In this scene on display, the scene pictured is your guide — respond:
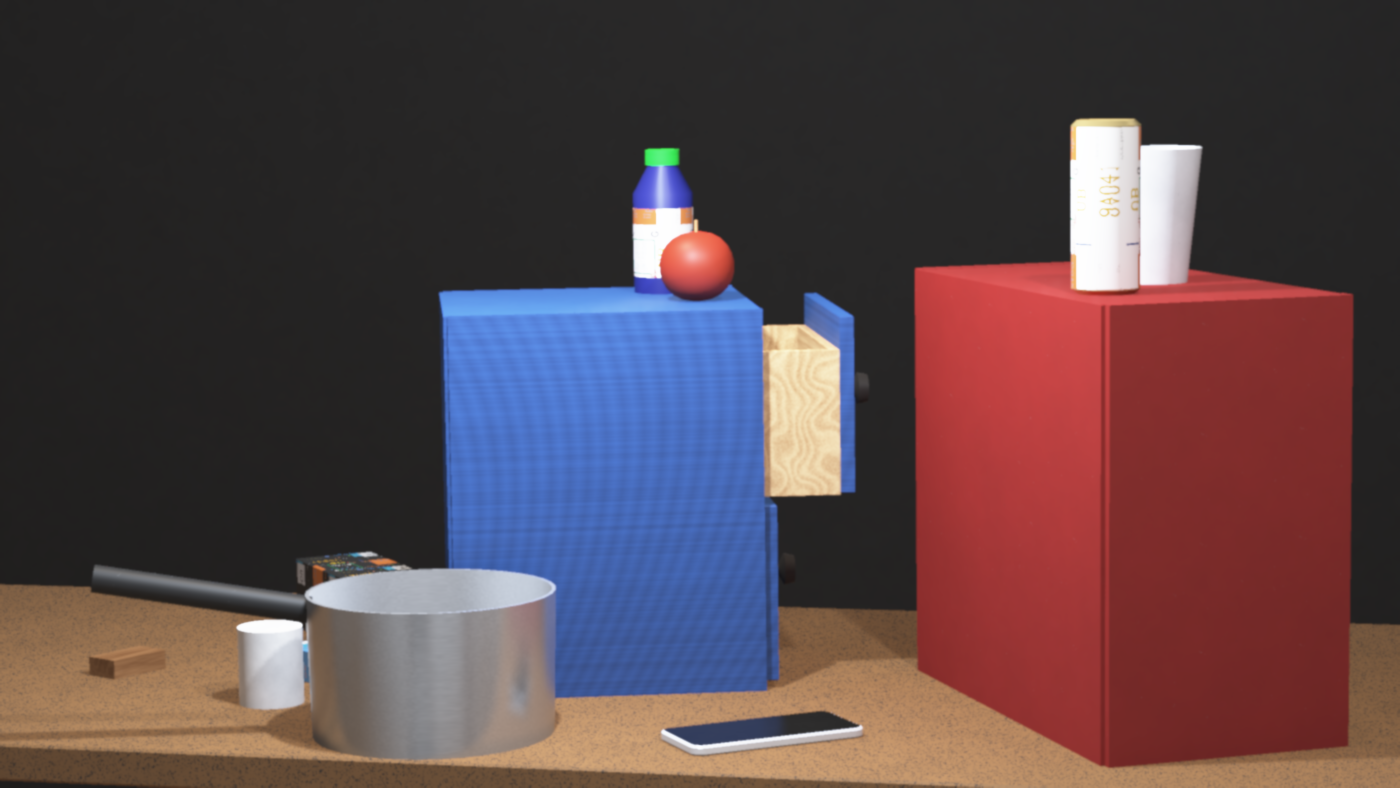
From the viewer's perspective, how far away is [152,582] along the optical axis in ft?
8.094

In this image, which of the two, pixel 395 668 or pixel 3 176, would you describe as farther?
pixel 3 176

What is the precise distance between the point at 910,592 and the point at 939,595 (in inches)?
103.20

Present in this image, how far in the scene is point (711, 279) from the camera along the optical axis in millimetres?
2680

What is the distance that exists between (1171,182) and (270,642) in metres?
0.829

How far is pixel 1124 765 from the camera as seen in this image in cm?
237.1

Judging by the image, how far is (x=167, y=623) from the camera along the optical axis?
2.999 meters

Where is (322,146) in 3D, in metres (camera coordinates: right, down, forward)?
(-0.636, -0.417, 5.285)

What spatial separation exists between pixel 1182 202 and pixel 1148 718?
0.419 m

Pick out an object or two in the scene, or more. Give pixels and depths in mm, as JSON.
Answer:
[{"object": "phone", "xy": [761, 733], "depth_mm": 2463}, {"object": "can", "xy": [1106, 207], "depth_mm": 2400}]

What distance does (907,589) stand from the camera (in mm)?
5288

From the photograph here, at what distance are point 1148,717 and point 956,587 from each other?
0.996 ft

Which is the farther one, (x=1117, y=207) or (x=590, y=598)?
(x=590, y=598)

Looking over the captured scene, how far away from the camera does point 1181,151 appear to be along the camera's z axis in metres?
2.487

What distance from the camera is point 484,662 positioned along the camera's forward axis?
2428 millimetres

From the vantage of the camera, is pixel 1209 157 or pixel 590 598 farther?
pixel 1209 157

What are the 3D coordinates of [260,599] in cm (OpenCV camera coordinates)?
(-34.7, 16.2, 248.0)

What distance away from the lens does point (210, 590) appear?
97.42 inches
